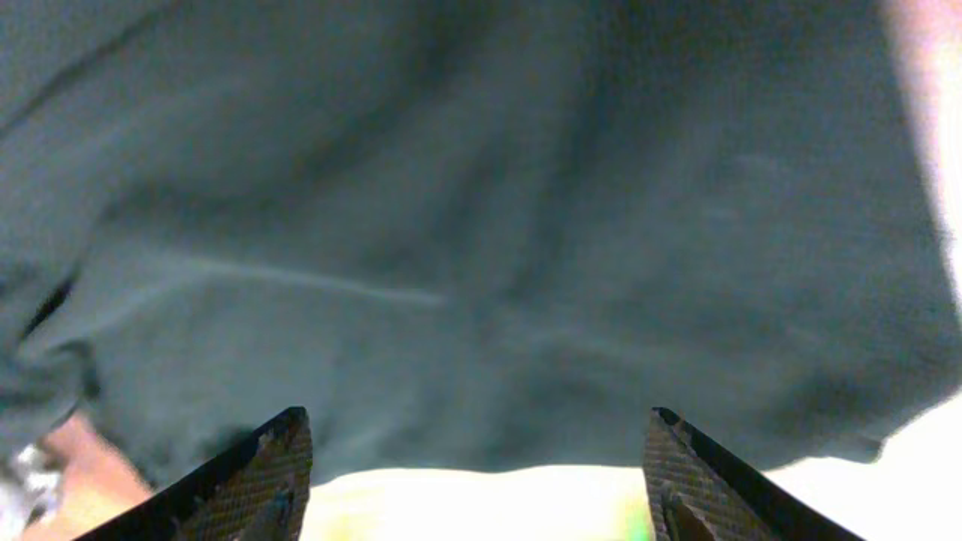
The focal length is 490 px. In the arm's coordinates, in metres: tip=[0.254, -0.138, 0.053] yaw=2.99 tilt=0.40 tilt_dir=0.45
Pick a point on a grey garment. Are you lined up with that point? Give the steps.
Grey garment: at (475, 224)
Where the gripper would land: (552, 255)
Gap right in the picture ≈ -0.025 m
Gap up in the picture ≈ 0.005 m
Picture right, in the arm's axes = (cos(yaw), sin(yaw)) = (cos(2.99), sin(2.99)) = (-0.989, 0.151)
Picture up, in the arm's axes = (-sin(yaw), cos(yaw)) = (-0.151, -0.989)
Move = gap right × picture right + gap up × picture up = -0.025 × (-0.989, 0.151) + 0.005 × (-0.151, -0.989) = (0.024, -0.009) m
Goal = tip + move = (0.254, -0.138) + (0.024, -0.009) = (0.278, -0.147) m
Length of the move = √(0.024² + (-0.009)²) = 0.026 m
Lined up (within 0.02 m)? 0.026 ≥ 0.02, so no
